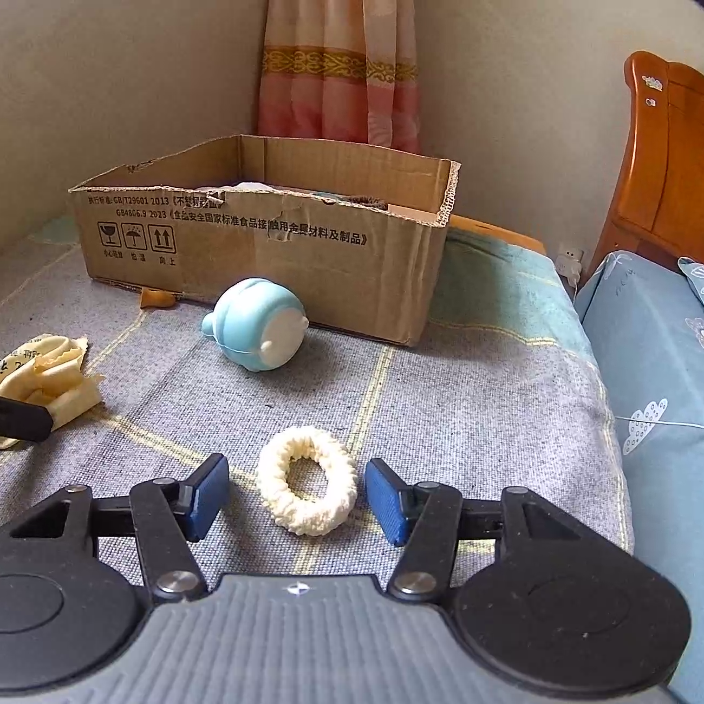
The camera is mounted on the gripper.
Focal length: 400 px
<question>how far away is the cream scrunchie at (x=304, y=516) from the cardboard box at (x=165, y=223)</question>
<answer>0.19 m</answer>
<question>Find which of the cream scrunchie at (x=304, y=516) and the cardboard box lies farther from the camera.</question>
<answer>The cardboard box</answer>
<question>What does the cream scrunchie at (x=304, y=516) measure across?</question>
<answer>0.04 m</answer>
